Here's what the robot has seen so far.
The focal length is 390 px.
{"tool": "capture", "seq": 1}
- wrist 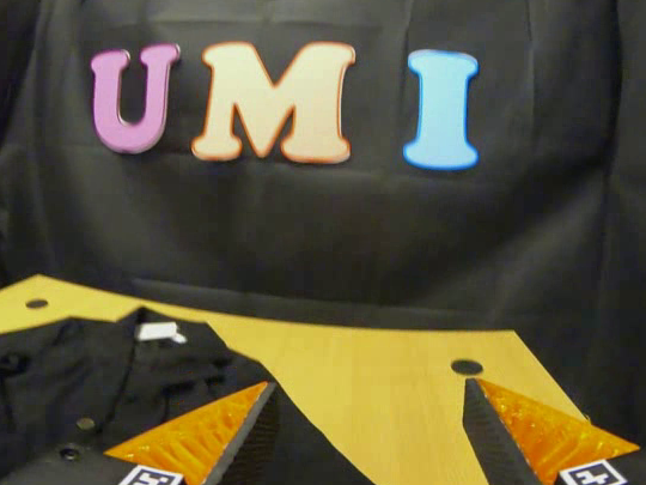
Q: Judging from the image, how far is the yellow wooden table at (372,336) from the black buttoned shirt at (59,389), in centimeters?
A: Approx. 53.6 cm
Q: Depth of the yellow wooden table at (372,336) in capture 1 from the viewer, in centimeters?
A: Approx. 68.7 cm
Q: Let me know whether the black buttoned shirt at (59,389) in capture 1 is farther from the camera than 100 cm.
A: No
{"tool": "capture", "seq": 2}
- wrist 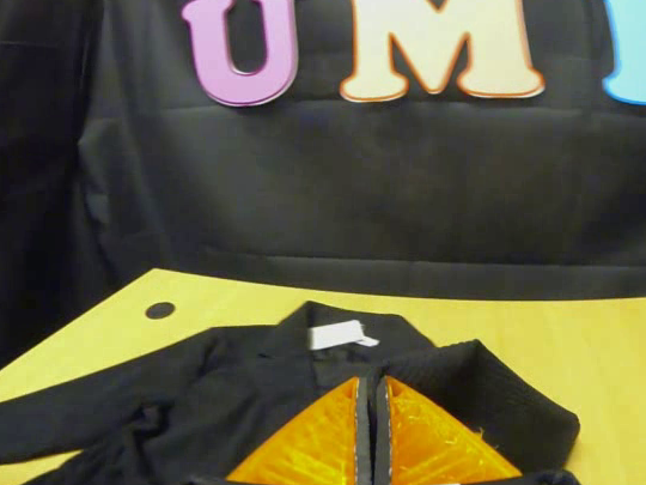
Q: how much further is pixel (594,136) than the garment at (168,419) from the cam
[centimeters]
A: Approx. 21.1 cm
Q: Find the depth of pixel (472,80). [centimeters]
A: Approx. 59.9 cm
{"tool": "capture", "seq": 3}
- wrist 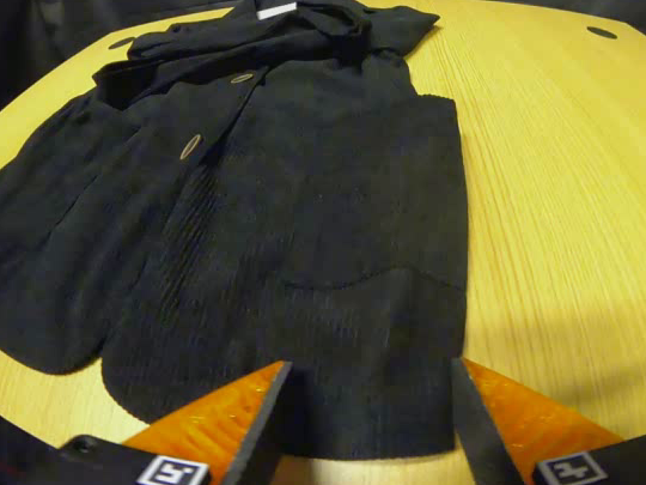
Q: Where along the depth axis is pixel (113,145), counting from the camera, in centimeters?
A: Approx. 30.2 cm
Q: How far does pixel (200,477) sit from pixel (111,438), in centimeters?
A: Approx. 12.6 cm
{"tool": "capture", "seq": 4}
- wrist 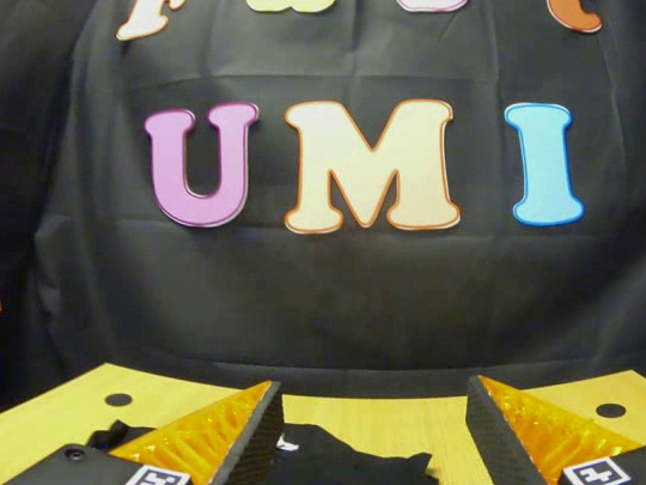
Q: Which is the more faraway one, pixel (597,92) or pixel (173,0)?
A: Pixel (173,0)
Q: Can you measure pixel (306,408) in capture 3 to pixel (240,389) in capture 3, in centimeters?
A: Approx. 3.6 cm
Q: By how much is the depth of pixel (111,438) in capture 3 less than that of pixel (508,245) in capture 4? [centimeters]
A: 60.4 cm
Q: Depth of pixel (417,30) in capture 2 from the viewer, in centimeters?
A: Approx. 59.3 cm
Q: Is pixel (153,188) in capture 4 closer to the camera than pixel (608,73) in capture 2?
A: No
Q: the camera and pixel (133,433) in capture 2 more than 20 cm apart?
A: Yes
